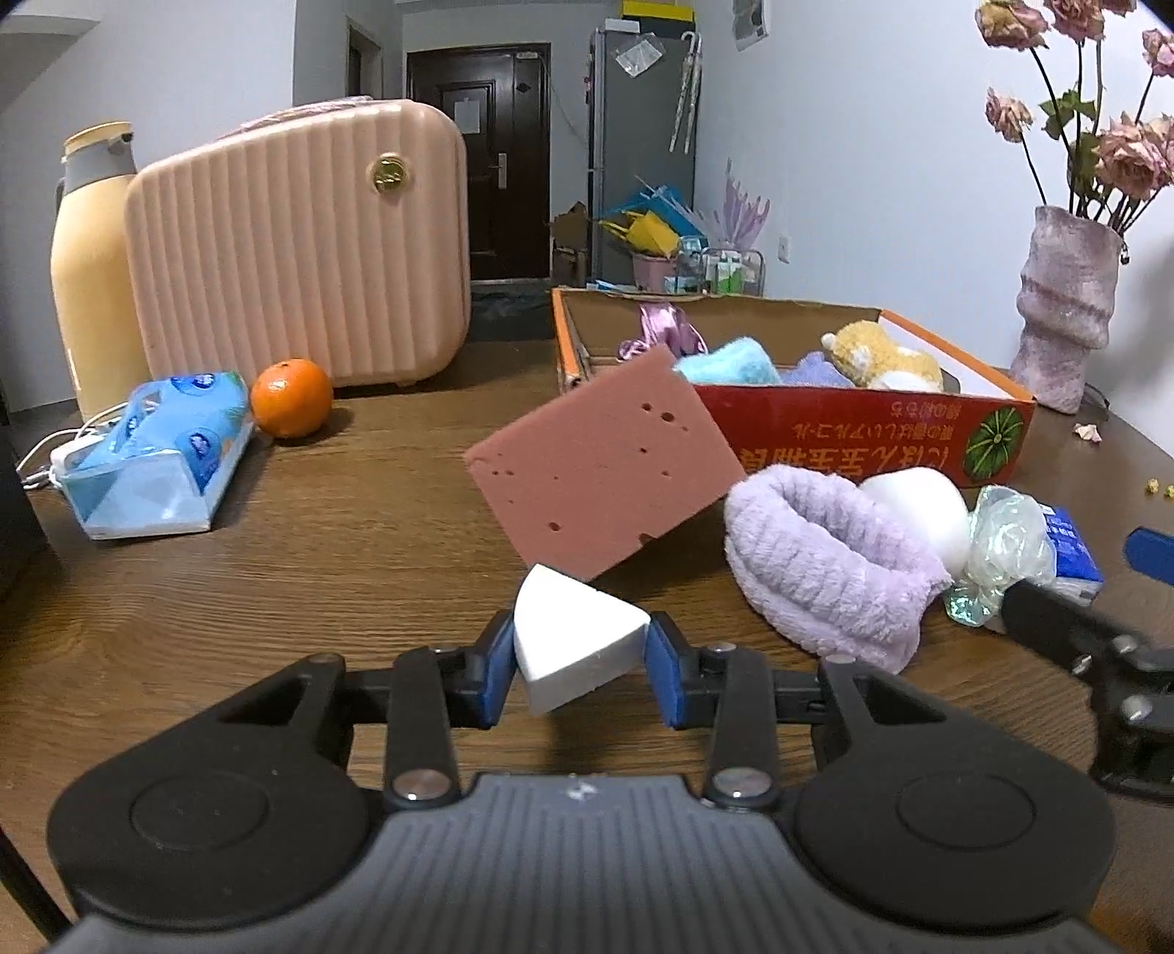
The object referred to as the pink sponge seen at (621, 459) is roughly 9.9 cm long.
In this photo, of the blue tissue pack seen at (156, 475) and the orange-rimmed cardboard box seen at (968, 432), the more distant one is the orange-rimmed cardboard box.
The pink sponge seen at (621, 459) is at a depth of 22.4 cm.
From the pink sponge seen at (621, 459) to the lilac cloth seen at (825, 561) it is 9.1 cm.
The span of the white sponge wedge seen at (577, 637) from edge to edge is 3.1 cm.
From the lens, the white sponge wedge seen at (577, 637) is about 14.0 cm away.
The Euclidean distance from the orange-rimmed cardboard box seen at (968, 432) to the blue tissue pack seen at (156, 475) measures 49.6 cm.
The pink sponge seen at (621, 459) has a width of 6.9 cm.
